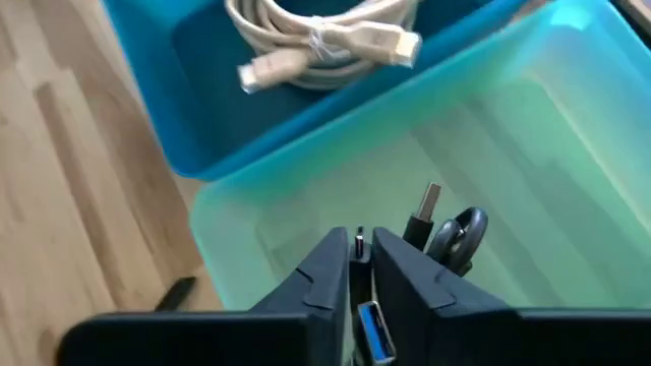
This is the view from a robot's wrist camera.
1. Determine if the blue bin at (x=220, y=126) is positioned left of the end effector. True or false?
True
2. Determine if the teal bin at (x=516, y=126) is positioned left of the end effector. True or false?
False
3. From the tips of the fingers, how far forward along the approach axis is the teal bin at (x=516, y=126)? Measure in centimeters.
13.4 centimeters in the pointing direction.
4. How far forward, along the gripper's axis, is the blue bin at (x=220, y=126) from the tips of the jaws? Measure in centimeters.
Close to 17.3 centimeters.
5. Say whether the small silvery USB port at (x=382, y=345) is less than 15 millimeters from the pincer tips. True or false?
False
